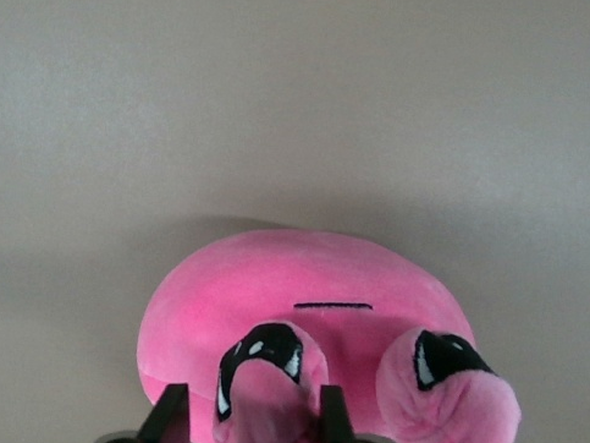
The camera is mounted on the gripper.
1. Depth order question: does the point at x=27, y=85 come after the pink toy located at x=303, y=305 going away from the camera?
[A] No
[B] Yes
B
2. Depth order question: does the point at x=478, y=289 come after the point at x=494, y=430 going away from the camera?
[A] No
[B] Yes
B
3. How far are the point at x=27, y=85 and the pink toy located at x=303, y=305 from each other?
[A] 31 mm
[B] 233 mm
[C] 61 mm
[D] 119 mm
B
